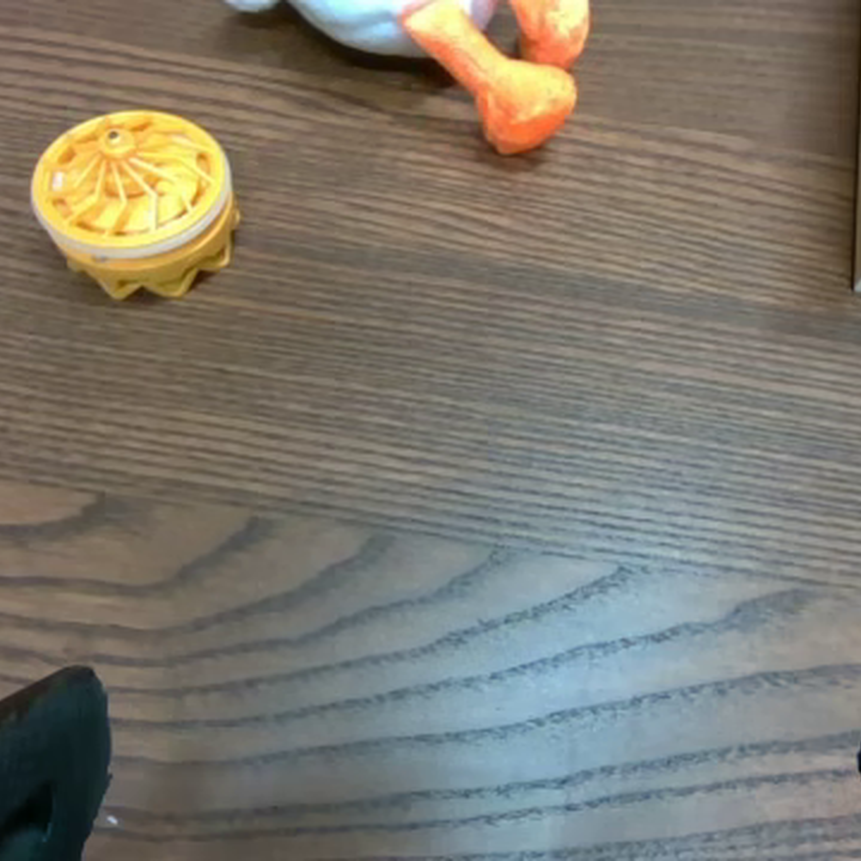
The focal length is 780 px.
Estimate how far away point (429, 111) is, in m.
0.27
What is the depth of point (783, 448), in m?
0.22
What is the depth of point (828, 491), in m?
0.22
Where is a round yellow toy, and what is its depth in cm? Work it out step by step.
Position in the image: (135, 204)
Edges: (89, 121), (193, 281)
Apparent span = sqrt((193 - 89)^2 + (281 - 121)^2) = 191 px
Actual span ≈ 5.0 cm
Depth = focal length * actual span / apparent span = 780 * 5.0 / 191 = 20.4 cm
